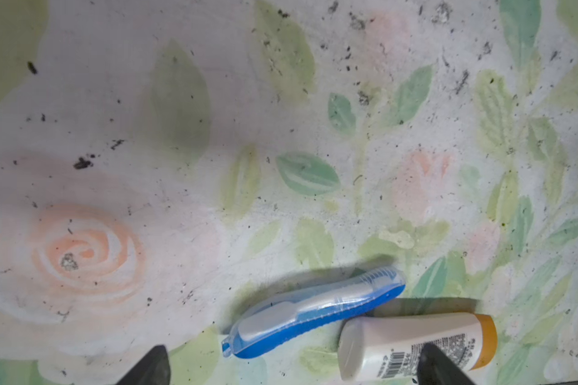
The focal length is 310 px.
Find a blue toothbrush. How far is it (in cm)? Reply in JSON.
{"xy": [315, 309], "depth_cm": 16.3}
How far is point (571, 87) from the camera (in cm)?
19.9
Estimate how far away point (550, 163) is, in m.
0.21
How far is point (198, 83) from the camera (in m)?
0.13
